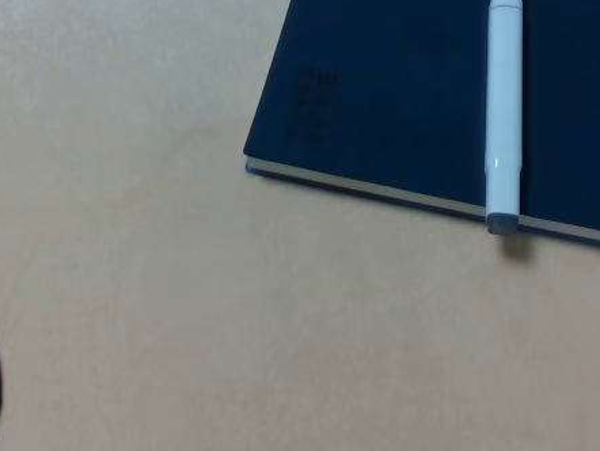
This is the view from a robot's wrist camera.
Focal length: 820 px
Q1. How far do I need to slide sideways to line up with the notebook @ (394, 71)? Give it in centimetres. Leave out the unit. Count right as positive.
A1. +4.0

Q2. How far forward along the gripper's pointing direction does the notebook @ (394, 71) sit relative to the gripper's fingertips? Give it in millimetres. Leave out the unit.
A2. 271

